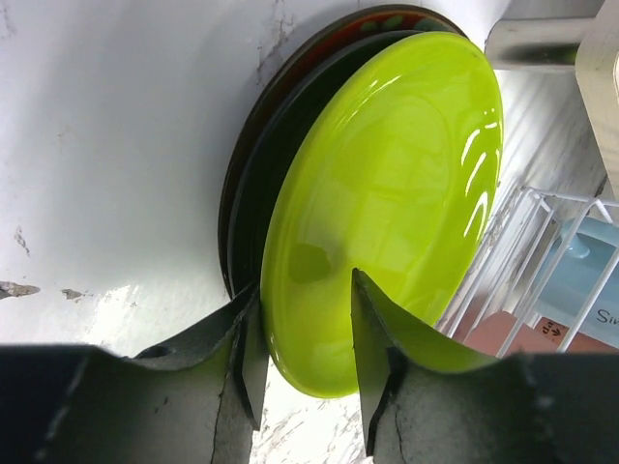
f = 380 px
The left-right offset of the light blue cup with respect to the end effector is 21.8 centimeters to the right.
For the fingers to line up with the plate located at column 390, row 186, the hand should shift 3.5 centimeters to the right.
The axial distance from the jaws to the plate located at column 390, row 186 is 4.3 centimeters.
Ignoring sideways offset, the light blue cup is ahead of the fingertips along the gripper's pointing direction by 9.8 centimeters.
